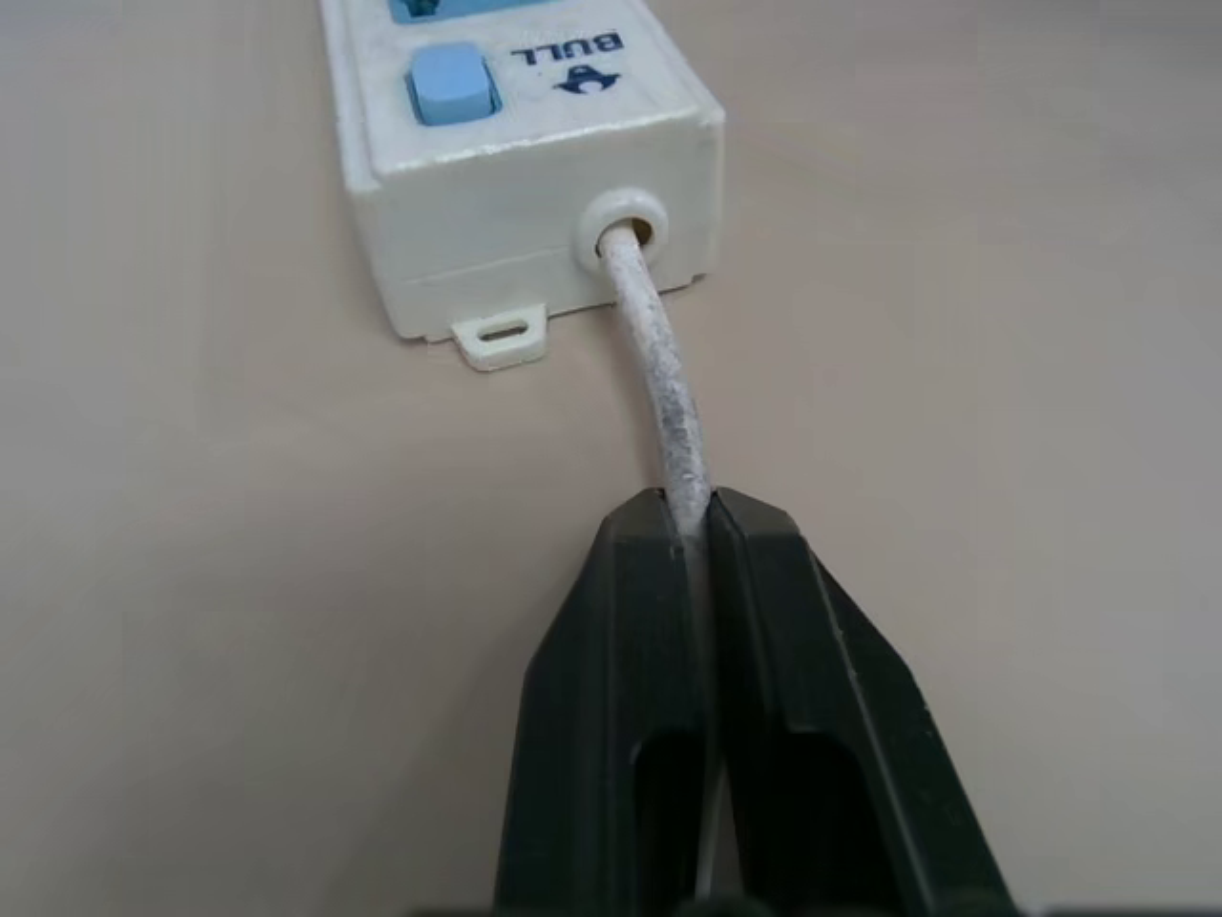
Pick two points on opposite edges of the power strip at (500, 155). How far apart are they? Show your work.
Actual span ≈ 5.7 cm
Edges: (344, 175), (725, 127)
Span in the image = √((725 − 344)² + (175 − 127)²) = 384 px
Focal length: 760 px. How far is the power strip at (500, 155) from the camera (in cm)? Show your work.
Depth = focal length × actual span / span in the image = 760 × 5.7 / 384 = 11.3 cm
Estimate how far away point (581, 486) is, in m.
0.111
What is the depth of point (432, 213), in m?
0.111
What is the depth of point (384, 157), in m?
0.107
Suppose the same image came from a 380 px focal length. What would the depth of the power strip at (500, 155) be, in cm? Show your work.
Depth = focal length × actual span / span in the image = 380 × 5.7 / 384 = 5.6 cm
